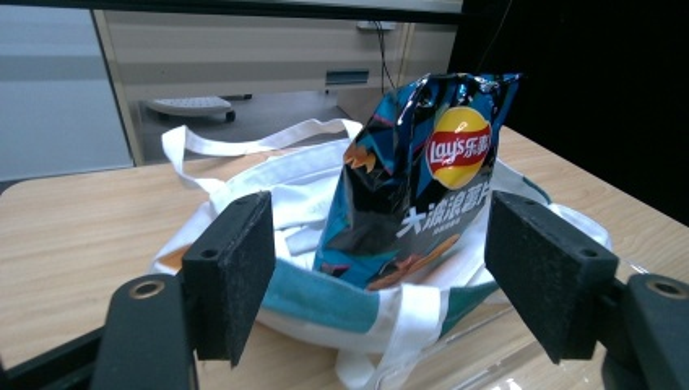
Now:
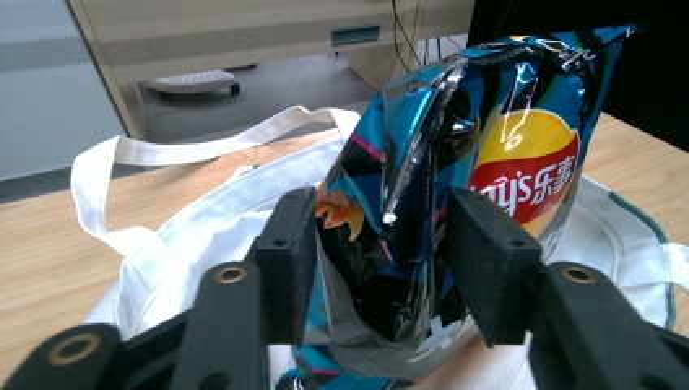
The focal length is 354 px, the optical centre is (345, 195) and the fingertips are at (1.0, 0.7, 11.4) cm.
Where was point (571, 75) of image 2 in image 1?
[486, 94]
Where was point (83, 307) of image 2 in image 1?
[154, 244]
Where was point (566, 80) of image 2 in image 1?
[483, 95]
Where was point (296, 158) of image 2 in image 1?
[316, 150]
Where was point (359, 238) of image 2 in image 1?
[373, 170]
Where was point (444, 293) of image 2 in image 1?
[417, 196]
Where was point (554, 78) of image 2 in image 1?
[476, 93]
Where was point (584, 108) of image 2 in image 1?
[493, 111]
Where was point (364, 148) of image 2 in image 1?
[380, 121]
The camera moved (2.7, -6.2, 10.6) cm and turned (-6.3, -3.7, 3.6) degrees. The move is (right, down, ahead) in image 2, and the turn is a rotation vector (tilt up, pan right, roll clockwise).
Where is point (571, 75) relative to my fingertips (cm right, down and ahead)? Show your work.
In image 1: (486, 94)
Lens distortion: small
Without the rotation = (486, 94) rotated by (6.3, 3.7, -3.6) degrees = (511, 37)
Shift in x = 511 − 571 = -60 px
Pixels from centre = 511 − 345 = 166 px
Depth = (focal length × move right − pixels from centre × move ahead) ÷ shift = (354 × 2.7 − 166 × 10.6) ÷ (-60) = (955.8 − 1759.6) ÷ (-60) = -803.8 ÷ (-60) = 13.4 cm
Right of the camera ≈ 8.7 cm
Down from the camera ≈ -4.6 cm
From the fingertips = (right, down, depth) − fingertips = (8.7, -4.6, 13.4) − (1.0, 0.7, 11.4) = (7.7, -5.3, 2.0) cm
Between the fingers? no
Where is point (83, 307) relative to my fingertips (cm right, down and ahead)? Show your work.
In image 1: (154, 244)
Lens distortion: small
Without the rotation = (154, 244) rotated by (6.3, 3.7, -3.6) degrees = (186, 215)
Shift in x = 186 − 83 = 103 px
Pixels from centre = 186 − 345 = -159 px
Depth = (focal length × move right − pixels from centre × move ahead) ÷ shift = (354 × 2.7 − (-159) × 10.6) ÷ 103 = (955.8 − (-1685.4)) ÷ 103 = 2641.2 ÷ 103 = 25.6 cm
Right of the camera ≈ -19.1 cm
Down from the camera ≈ 8.3 cm
From the fingertips = (right, down, depth) − fingertips = (-19.1, 8.3, 25.6) − (1.0, 0.7, 11.4) = (-20.1, 7.6, 14.2) cm
Between the fingers? no
